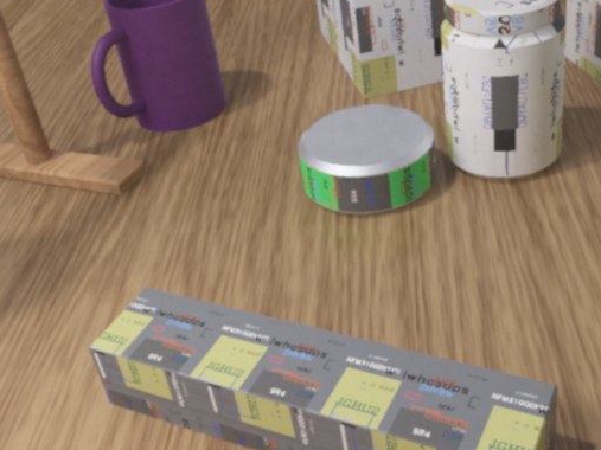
distance from the surface at (145, 2) to the jar located at (504, 74) is roughly 30.5 cm
A string stretched from the can located at (368, 159) to the box located at (330, 399) would measure 19.2 cm.
Of the box located at (330, 399) and the jar located at (504, 74), nearest the camera position is the box.
Measured point to point, the surface at (389, 329) and the mug located at (161, 53) are 28.7 cm apart.
Taking depth into account, the surface at (224, 345) and the surface at (94, 172) are 24.5 cm apart.
